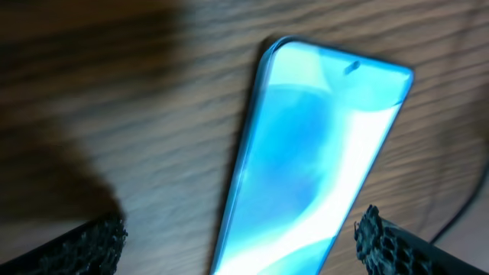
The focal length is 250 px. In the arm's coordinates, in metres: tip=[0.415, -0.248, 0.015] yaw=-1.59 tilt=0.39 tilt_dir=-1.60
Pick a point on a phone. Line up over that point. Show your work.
Phone: at (330, 92)
Spot straight below the gripper: (230, 201)
Error right in the picture ≈ 0.041 m
Error up in the picture ≈ 0.045 m
Picture right, in the arm's axes = (cos(yaw), sin(yaw)) = (cos(-1.59), sin(-1.59)) = (-0.019, -1.000)
Picture up, in the arm's axes = (-sin(yaw), cos(yaw)) = (1.000, -0.019)
Move = error right × picture right + error up × picture up = 0.041 × (-0.019, -1.000) + 0.045 × (1.000, -0.019) = (0.044, -0.042) m
Target = tip + move = (0.415, -0.248) + (0.044, -0.042) = (0.459, -0.290) m
Length of the move = √(0.044² + (-0.042)²) = 0.061 m
Lined up to begin with (within 0.02 m)? 0.061 ≥ 0.02, so no
